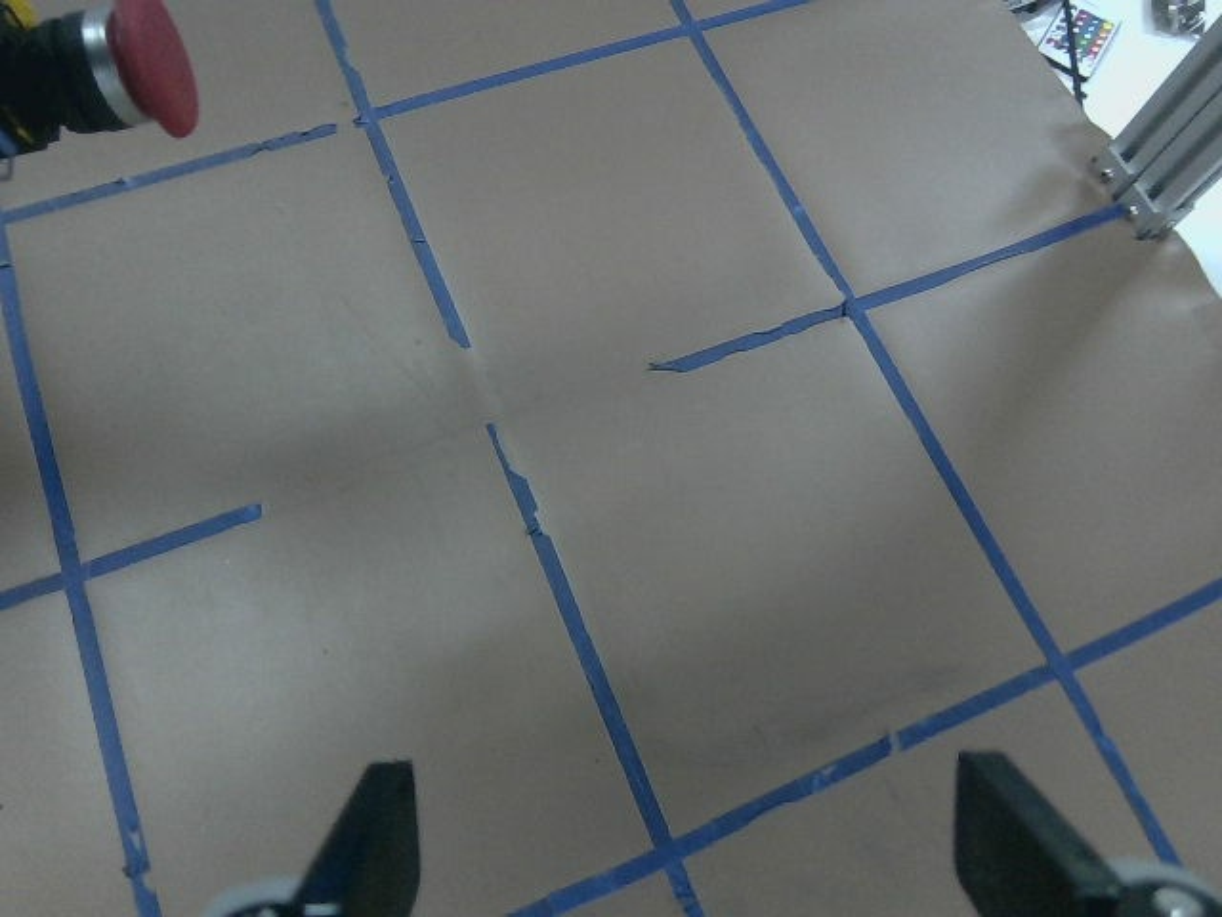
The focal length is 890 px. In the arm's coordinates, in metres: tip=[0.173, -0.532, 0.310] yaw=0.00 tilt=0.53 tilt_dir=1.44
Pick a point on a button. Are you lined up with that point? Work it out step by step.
Button: at (138, 69)
Where the gripper would land: (597, 827)
Error right in the image: about -0.131 m
Error up in the image: about 0.174 m
Image right, in the arm's axes = (cos(yaw), sin(yaw)) = (cos(0.00), sin(0.00)) = (1.000, 0.000)
Image up, in the arm's axes = (-sin(yaw), cos(yaw)) = (0.000, 1.000)
Move = error right * image right + error up * image up = -0.131 * (1.000, 0.000) + 0.174 * (0.000, 1.000) = (-0.131, 0.174) m
New position = tip + move = (0.173, -0.532) + (-0.131, 0.174) = (0.042, -0.358) m
Length of the move = sqrt((-0.131)^2 + 0.174^2) = 0.218 m
Lined up (within 0.02 m)? 0.218 >= 0.02, so no
